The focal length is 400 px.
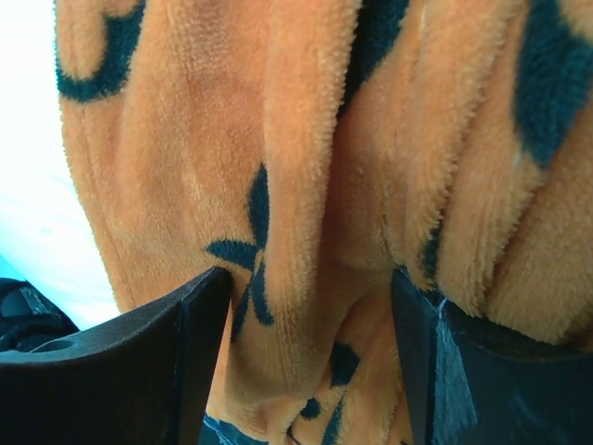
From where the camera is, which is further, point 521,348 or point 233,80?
point 233,80

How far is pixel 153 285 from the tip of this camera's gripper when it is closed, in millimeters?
58

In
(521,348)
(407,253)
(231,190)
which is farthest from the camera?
(231,190)

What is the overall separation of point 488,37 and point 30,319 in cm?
50.7

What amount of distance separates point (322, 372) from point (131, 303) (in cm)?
7.8

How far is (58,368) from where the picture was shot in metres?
0.058

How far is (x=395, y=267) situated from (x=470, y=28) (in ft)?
0.223

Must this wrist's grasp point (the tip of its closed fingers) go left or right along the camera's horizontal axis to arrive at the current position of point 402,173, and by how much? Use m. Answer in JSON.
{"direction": "right", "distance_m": 0.020}

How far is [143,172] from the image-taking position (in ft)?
0.411

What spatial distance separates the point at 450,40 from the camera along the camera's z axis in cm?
7.3

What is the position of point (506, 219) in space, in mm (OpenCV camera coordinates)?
(41, -1, 76)

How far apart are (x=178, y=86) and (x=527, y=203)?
0.090 m

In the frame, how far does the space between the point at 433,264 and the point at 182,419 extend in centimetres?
7.3

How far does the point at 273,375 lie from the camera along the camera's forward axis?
0.136 meters

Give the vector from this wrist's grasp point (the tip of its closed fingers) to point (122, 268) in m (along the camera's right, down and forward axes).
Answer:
(-0.068, -0.002, 0.003)

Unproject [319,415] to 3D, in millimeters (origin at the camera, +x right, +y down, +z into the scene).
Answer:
(9, 73, 150)

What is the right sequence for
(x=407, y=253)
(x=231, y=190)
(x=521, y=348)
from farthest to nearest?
(x=231, y=190) → (x=407, y=253) → (x=521, y=348)

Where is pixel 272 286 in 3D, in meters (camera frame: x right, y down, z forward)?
(-0.007, 0.019, 0.118)

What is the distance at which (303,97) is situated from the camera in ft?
0.300

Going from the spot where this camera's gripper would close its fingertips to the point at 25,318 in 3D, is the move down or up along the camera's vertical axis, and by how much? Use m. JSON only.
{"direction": "down", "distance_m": 0.082}

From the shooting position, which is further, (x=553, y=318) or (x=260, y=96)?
(x=260, y=96)

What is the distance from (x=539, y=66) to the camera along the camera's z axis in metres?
0.065

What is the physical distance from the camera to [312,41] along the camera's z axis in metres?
0.086

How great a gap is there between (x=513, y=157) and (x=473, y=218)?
0.049ft

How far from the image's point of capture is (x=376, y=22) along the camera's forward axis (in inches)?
3.27

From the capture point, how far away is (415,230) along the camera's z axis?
0.091 metres

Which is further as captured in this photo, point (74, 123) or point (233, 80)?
point (74, 123)
